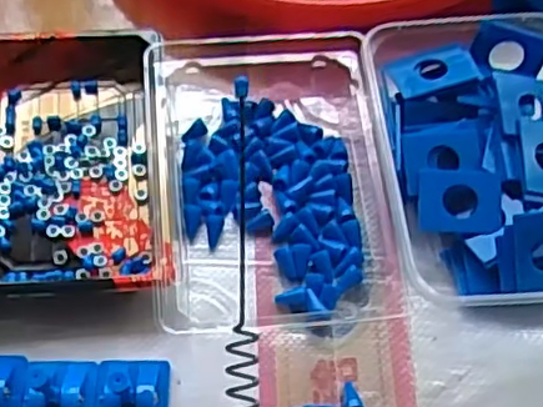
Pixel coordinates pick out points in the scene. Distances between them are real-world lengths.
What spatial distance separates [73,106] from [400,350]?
9.01 inches

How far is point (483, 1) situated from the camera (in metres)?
0.468

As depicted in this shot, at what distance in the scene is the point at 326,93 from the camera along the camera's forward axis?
459mm

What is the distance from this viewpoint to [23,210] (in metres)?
0.400

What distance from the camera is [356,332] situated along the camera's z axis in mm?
375

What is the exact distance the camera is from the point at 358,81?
0.430 m

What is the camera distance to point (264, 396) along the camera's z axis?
0.356 m

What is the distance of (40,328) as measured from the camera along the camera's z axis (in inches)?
14.56

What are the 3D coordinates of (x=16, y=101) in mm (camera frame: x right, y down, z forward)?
(-146, -57, 441)

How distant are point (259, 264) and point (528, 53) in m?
0.192

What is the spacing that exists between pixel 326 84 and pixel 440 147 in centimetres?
8.8

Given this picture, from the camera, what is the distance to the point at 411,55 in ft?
1.455

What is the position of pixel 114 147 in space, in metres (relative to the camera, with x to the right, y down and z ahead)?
(-0.087, -0.030, 0.426)

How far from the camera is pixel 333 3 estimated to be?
46.4 centimetres

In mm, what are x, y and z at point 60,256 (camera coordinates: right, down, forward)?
(-109, 28, 387)
